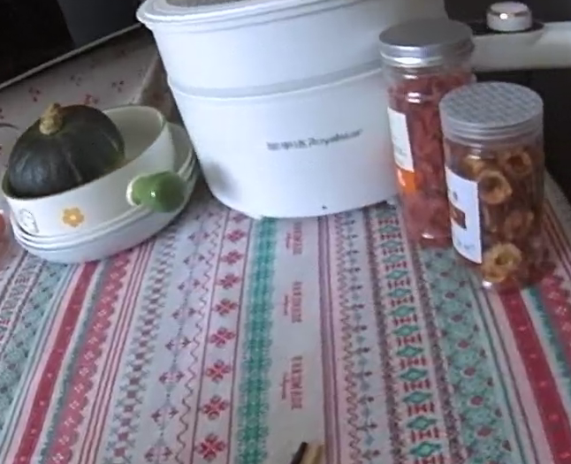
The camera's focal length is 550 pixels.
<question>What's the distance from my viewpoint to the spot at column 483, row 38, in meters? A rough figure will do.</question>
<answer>0.48</answer>
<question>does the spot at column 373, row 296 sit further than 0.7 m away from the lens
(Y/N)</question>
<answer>N</answer>
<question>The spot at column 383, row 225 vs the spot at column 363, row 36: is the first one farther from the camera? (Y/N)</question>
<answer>Y</answer>
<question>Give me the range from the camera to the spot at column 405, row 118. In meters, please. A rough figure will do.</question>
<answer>0.41</answer>
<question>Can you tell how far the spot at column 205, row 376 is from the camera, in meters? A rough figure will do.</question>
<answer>0.40</answer>
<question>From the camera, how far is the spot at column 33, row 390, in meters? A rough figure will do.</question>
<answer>0.42</answer>
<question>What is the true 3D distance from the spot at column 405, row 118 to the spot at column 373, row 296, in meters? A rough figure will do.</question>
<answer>0.12</answer>
